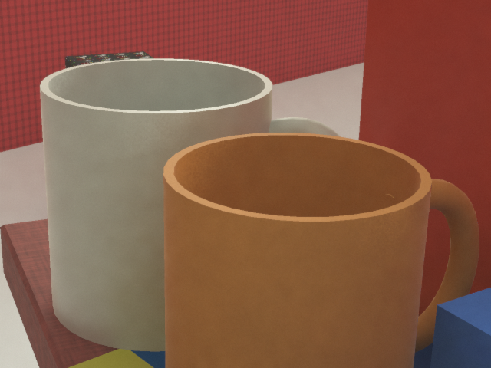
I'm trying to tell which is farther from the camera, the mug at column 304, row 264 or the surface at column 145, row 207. the surface at column 145, row 207
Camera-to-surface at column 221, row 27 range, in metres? Estimated at 3.352 m.
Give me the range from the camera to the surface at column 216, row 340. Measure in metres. Roughly 0.242 m.
